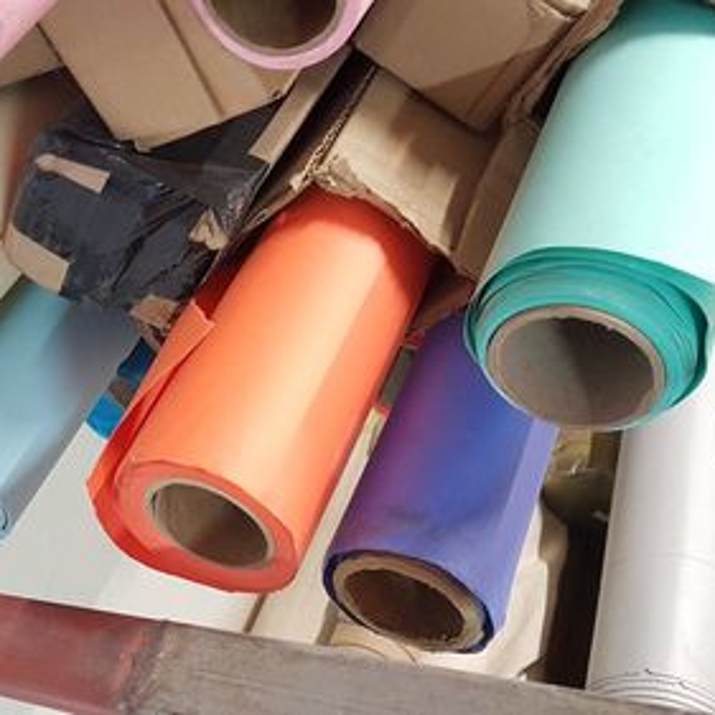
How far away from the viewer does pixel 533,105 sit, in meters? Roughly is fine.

0.89 meters

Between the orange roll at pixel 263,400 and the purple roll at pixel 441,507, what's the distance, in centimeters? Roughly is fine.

10 centimeters

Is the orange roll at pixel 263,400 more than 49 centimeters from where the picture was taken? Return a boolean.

True

